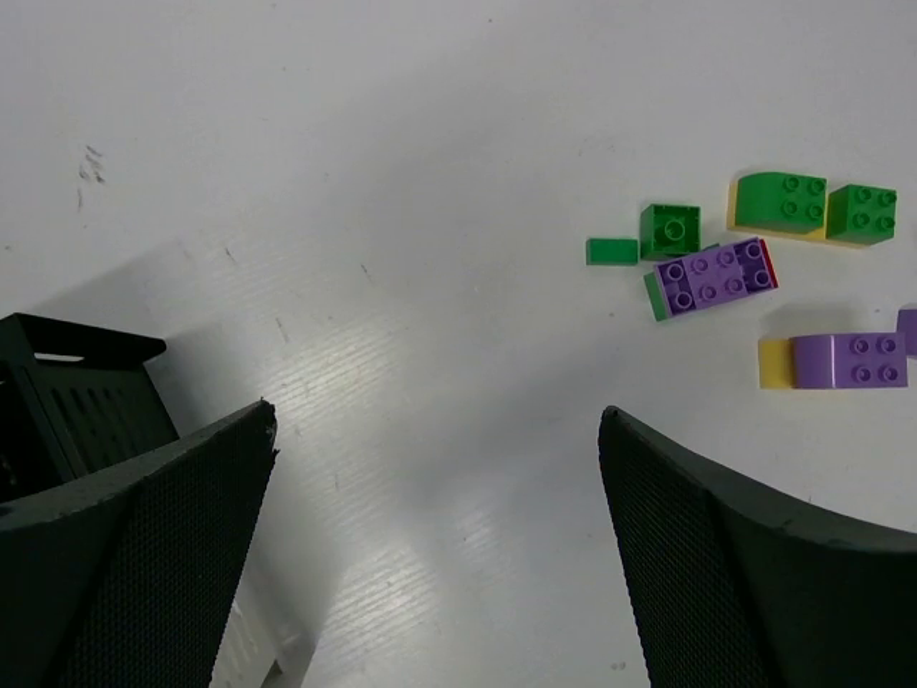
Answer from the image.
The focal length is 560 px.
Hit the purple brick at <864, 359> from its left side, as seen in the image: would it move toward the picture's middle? No
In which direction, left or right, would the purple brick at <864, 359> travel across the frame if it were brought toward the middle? Left
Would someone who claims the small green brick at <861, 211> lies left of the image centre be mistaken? Yes
